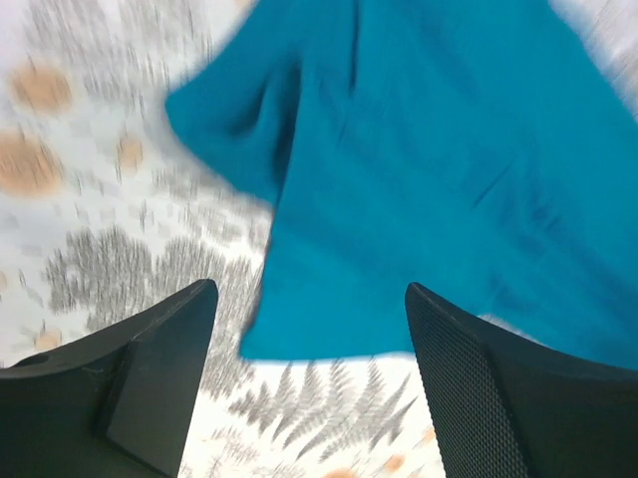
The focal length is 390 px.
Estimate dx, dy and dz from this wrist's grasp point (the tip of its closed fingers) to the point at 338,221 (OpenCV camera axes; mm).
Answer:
(18, -31, 96)

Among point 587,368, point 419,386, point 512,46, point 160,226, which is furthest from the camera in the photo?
point 419,386

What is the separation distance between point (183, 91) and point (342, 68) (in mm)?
86

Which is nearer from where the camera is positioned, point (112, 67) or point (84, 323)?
point (112, 67)

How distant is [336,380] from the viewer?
0.290 metres

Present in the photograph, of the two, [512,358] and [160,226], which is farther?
[160,226]

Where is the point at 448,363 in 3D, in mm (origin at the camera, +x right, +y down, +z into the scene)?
(35, 31, 101)

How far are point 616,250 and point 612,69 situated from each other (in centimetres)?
15.2

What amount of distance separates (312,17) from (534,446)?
208 millimetres

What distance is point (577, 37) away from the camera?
0.842 feet

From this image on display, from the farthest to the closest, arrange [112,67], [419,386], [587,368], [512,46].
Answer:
[419,386]
[512,46]
[112,67]
[587,368]

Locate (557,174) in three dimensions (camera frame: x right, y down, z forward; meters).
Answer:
(0.183, -0.050, 0.287)

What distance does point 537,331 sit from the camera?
338 mm

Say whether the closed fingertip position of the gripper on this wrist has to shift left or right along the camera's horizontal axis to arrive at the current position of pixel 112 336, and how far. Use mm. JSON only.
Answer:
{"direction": "left", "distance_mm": 45}

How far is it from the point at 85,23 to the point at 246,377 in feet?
0.720

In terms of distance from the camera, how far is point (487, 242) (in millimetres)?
285

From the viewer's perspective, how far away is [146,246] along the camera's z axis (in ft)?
0.709

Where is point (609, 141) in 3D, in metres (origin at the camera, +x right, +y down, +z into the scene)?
(0.227, -0.077, 0.293)

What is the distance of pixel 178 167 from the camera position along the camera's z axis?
208 mm

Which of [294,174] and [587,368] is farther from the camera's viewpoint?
[294,174]

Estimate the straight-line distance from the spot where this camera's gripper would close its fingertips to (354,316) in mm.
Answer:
133

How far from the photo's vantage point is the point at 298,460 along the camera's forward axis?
306mm

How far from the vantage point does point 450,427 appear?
3.92 inches

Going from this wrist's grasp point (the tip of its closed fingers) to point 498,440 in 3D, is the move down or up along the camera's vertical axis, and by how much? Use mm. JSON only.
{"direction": "down", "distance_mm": 20}

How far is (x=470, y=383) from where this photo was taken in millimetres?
87

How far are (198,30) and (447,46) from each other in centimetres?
14.2

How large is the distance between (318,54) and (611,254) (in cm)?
30.7
